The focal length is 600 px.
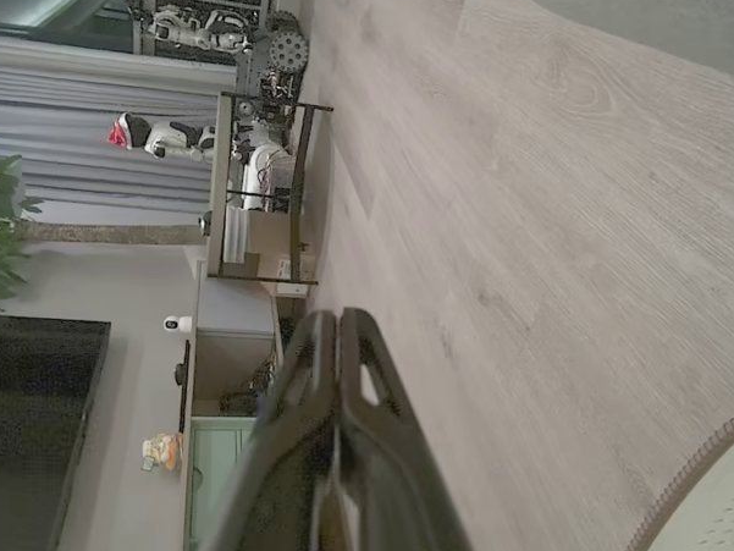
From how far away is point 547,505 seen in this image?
0.895m

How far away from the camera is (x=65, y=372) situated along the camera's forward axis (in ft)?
8.379

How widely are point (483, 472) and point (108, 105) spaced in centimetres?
325.4

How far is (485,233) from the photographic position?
110.2cm

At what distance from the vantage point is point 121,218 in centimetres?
359.5

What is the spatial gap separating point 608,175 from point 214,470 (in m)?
1.523

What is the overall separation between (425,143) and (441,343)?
46.5 cm

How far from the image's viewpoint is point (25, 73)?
334.7cm

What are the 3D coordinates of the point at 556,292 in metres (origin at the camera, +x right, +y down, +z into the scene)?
(0.268, 0.024, 0.885)

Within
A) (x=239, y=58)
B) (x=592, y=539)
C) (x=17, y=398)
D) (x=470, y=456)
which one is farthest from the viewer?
(x=239, y=58)

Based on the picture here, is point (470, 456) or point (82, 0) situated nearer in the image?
point (470, 456)

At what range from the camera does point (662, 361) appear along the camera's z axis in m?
0.687

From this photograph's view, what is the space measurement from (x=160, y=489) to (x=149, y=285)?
1.212 metres

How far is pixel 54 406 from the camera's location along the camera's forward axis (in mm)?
2396

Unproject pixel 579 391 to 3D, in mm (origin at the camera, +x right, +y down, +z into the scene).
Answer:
(278, 151, 829)

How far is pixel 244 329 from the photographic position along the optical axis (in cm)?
241.5

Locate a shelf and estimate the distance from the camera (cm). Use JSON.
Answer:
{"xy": [260, 182], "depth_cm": 310.3}

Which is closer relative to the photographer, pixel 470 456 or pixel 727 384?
pixel 727 384
